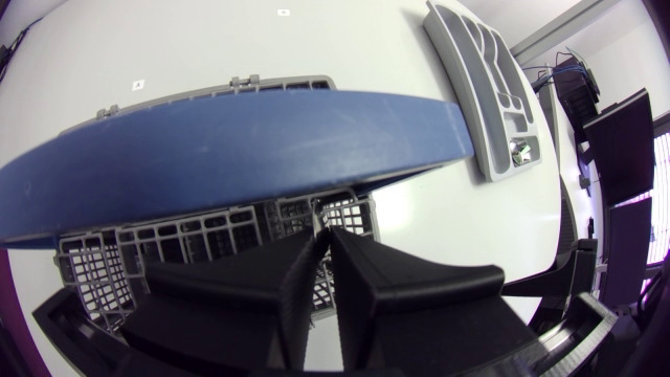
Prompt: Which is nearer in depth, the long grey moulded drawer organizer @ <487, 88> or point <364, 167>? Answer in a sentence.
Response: Between the long grey moulded drawer organizer @ <487, 88> and point <364, 167>, the one more in the foreground is point <364, 167>.

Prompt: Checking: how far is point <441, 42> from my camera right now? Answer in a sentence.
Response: Point <441, 42> is at a depth of 355 mm.

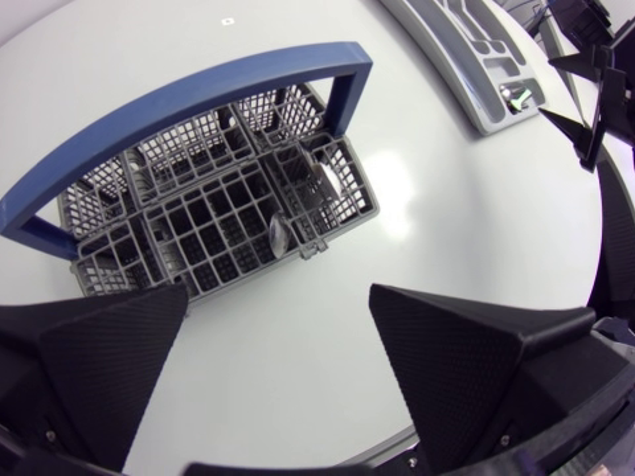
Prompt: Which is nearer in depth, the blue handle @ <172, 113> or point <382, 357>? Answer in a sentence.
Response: Between the blue handle @ <172, 113> and point <382, 357>, the one more in the foreground is the blue handle @ <172, 113>.

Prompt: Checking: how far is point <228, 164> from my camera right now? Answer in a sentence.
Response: Point <228, 164> is at a depth of 192 mm.

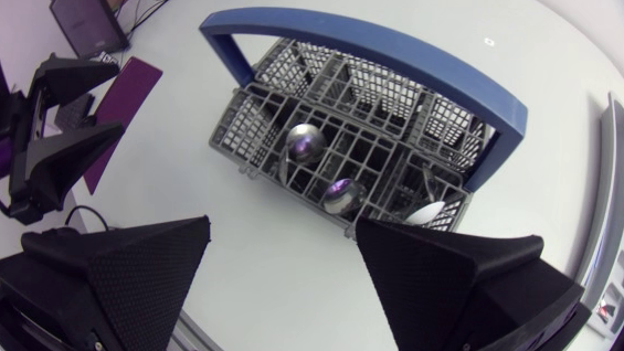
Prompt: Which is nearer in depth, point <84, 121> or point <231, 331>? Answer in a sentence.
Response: Between point <84, 121> and point <231, 331>, the one more in the foreground is point <231, 331>.

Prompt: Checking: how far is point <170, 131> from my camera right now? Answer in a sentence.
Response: Point <170, 131> is at a depth of 404 mm.

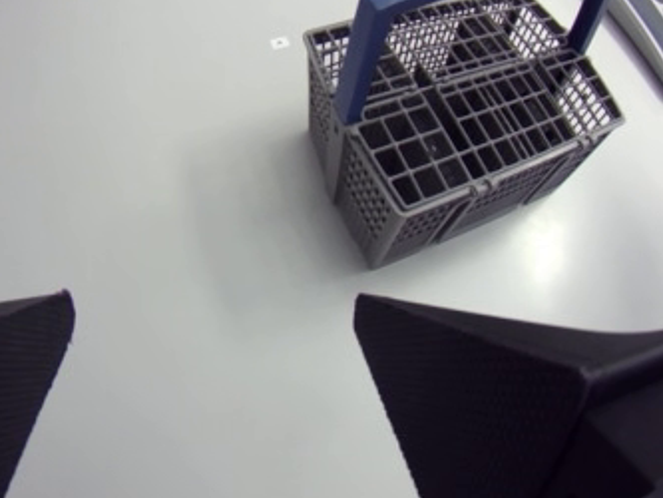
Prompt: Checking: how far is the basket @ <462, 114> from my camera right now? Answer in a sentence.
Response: The basket @ <462, 114> is at a depth of 282 mm.

